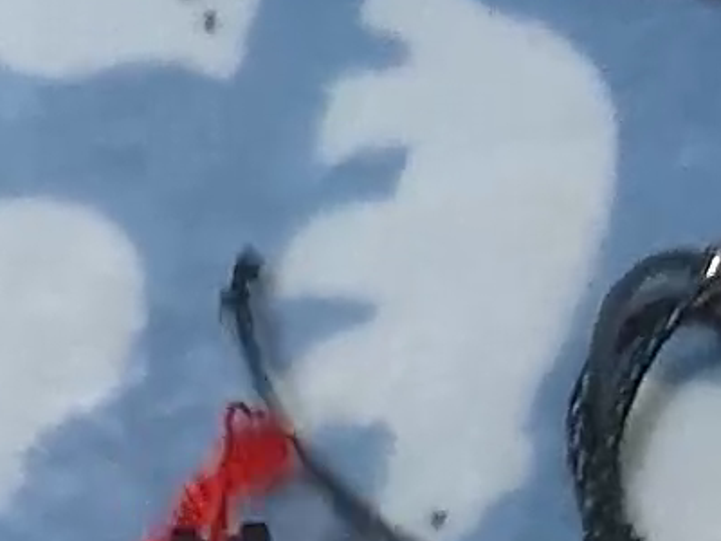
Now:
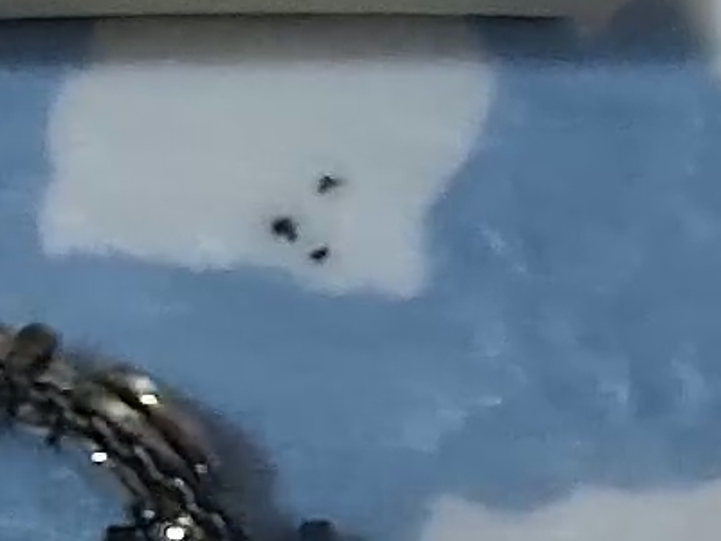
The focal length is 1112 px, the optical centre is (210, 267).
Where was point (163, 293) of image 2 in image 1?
out of view
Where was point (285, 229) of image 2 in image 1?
out of view
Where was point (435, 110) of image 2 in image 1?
out of view
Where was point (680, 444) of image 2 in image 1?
out of view
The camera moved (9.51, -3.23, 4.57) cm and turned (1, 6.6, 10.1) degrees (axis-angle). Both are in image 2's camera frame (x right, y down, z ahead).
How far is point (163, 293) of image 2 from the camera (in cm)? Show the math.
Same point in image 1: out of view, so can't triangulate
Depth by eye ≈ 13.8 cm
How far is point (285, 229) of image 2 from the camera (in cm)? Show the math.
Same point in image 1: out of view, so can't triangulate
Depth by eye ≈ 14.0 cm
